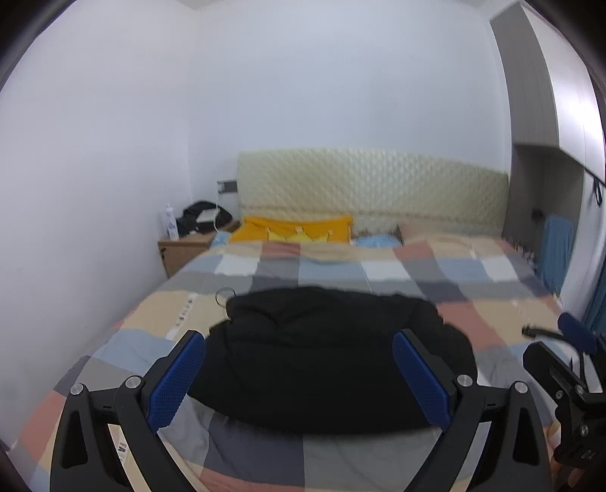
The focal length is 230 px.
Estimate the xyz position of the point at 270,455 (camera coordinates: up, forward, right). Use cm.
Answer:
(-33.7, 30.1, -5.1)

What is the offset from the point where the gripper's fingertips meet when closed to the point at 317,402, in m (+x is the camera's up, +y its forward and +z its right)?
(-0.172, 0.170, 0.027)

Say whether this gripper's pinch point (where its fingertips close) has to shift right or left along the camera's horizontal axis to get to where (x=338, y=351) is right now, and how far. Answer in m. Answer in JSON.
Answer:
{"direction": "right", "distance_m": 0.061}

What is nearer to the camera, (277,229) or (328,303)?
(328,303)

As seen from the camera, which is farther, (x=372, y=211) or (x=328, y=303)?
(x=372, y=211)

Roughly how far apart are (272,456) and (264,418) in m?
0.096

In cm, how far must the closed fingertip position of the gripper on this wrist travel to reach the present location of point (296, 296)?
32.1

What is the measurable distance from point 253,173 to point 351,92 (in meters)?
0.809

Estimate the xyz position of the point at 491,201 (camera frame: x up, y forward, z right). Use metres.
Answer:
(0.386, 1.052, 1.207)

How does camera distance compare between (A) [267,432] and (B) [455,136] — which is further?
(B) [455,136]

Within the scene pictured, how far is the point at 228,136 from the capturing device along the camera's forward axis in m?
1.383

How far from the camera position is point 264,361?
13.07 inches

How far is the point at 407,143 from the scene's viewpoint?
116.9cm

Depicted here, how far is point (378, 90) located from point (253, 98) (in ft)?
2.648

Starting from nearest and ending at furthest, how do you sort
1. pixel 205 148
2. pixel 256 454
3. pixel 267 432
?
pixel 256 454
pixel 267 432
pixel 205 148

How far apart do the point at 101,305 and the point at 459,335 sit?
1494 millimetres

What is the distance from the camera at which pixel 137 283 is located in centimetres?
117.4

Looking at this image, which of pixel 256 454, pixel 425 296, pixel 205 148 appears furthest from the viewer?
pixel 205 148

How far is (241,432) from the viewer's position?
34.2cm

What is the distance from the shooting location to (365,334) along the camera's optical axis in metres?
0.362

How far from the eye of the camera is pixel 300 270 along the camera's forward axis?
95.9 centimetres

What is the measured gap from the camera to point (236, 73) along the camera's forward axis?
116.8cm

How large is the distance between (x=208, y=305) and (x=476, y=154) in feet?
5.637

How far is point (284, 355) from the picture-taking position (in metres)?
0.338

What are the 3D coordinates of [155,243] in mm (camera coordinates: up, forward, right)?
(130, 1316, -943)

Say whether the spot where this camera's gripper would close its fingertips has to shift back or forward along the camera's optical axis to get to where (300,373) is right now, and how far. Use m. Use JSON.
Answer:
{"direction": "forward", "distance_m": 0.185}

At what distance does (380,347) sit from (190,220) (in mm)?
1459
